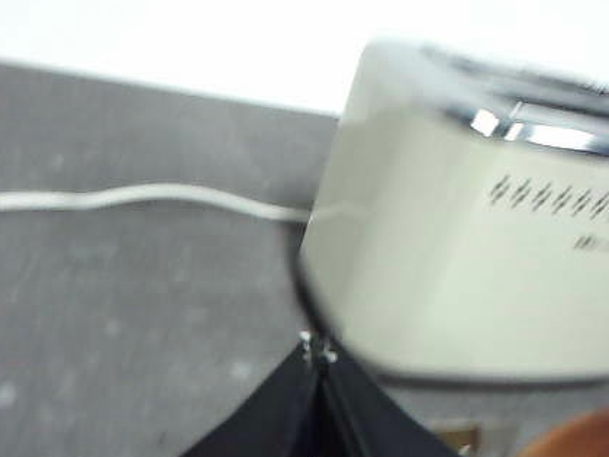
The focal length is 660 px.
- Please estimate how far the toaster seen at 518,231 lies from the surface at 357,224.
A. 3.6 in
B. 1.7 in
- A. 3.6 in
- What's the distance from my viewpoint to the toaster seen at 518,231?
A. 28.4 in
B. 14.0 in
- B. 14.0 in
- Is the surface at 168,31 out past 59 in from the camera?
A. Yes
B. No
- B. No
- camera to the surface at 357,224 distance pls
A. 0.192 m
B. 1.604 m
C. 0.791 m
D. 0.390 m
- D. 0.390 m
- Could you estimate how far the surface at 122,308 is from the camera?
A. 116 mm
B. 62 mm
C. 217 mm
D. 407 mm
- D. 407 mm
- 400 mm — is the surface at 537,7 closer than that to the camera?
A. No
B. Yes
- A. No
